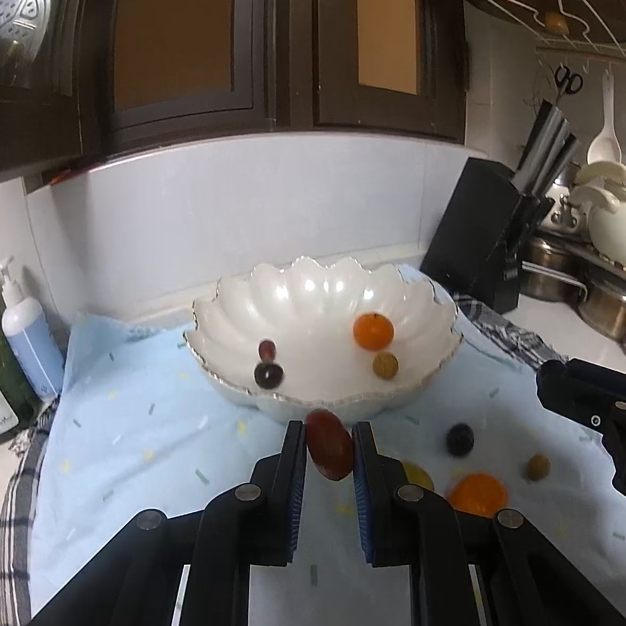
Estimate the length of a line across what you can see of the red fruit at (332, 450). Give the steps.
Actual size: about 2.8 cm
Endpoints: (313, 411), (346, 477)
Size in the image = sqrt((346 - 313)^2 + (477 - 411)^2) = 74 px
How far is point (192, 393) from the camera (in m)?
0.327
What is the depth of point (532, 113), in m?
0.459
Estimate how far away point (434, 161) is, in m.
0.491
